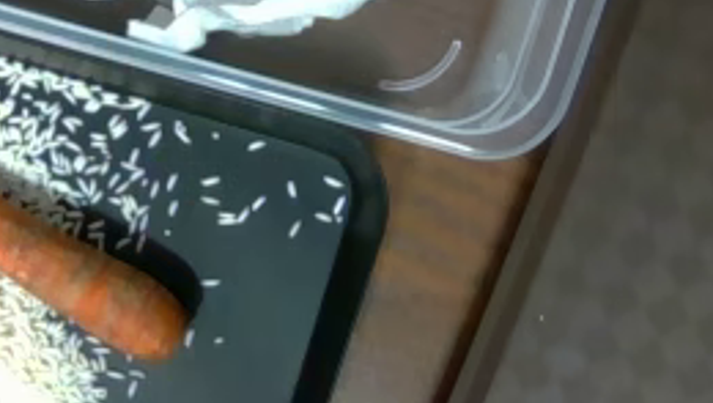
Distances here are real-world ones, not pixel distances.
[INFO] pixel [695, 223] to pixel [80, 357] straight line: 8.8 in
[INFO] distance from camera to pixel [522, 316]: 12.7 in
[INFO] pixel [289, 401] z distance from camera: 12.7 in
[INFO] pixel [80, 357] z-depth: 12.5 in
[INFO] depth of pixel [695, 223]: 12.7 in
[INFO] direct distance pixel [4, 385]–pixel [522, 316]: 7.5 in
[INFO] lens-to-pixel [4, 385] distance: 12.5 in
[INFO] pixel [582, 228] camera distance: 12.6 in
